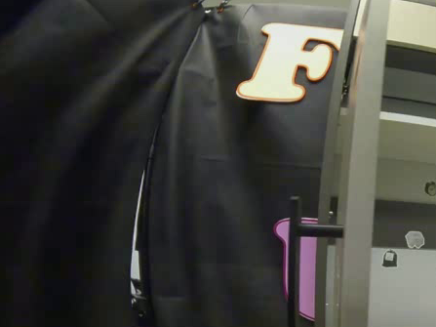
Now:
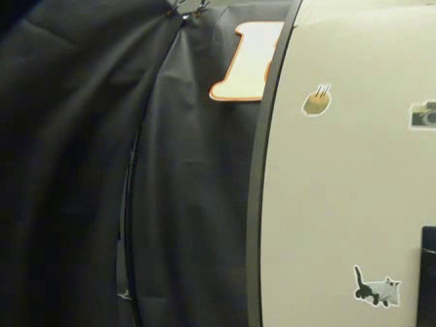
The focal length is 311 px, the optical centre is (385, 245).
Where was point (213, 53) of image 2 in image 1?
[237, 51]
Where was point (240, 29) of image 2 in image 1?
[266, 29]
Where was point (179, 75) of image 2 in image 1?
[201, 71]
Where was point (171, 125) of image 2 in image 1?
[191, 121]
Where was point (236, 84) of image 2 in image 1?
[263, 84]
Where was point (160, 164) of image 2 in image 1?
[180, 160]
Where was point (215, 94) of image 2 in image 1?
[241, 92]
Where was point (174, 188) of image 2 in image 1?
[193, 185]
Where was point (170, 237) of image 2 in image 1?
[188, 235]
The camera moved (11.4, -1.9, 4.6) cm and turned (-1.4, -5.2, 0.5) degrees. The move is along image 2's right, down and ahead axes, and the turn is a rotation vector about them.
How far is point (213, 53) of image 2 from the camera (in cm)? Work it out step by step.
Same point in image 1: (237, 51)
Lens distortion: too large to triangulate
Depth ≈ 58.6 cm
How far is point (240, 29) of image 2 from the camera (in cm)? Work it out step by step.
Same point in image 1: (266, 29)
Lens distortion: too large to triangulate
Depth ≈ 57.9 cm
